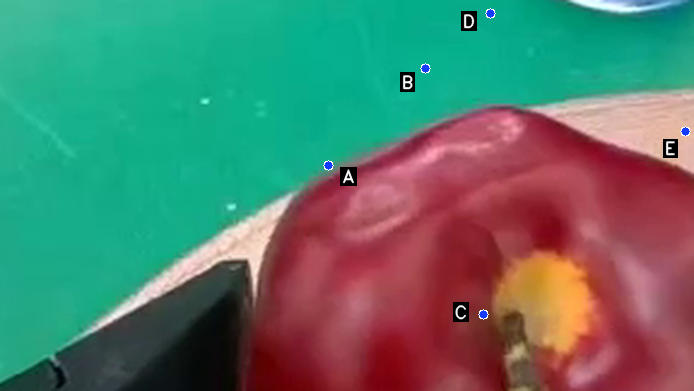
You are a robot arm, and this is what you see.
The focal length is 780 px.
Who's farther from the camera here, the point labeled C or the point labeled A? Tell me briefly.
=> The point labeled A is the farther one.
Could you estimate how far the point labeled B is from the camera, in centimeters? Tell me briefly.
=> Somewhere near 19.8 cm.
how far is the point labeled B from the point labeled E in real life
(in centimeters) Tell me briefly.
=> My estimate is 6.6 cm.
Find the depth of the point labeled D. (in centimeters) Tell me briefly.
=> About 20.7 cm.
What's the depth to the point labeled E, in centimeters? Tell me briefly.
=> It's 18.1 cm away.
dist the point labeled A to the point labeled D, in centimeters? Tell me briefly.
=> Roughly 6.4 cm.
